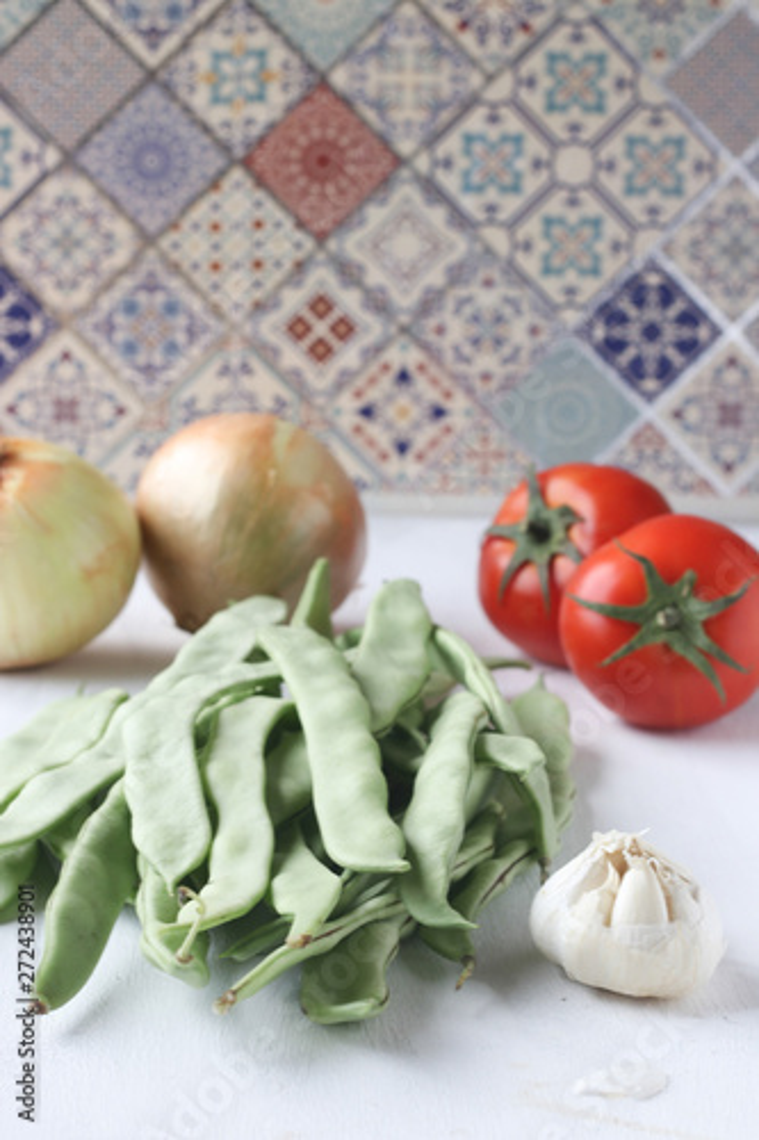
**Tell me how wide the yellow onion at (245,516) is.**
Approximately 8.3cm.

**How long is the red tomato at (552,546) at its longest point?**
I make the red tomato at (552,546) about 7.3cm.

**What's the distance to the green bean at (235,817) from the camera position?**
Roughly 55.9cm.

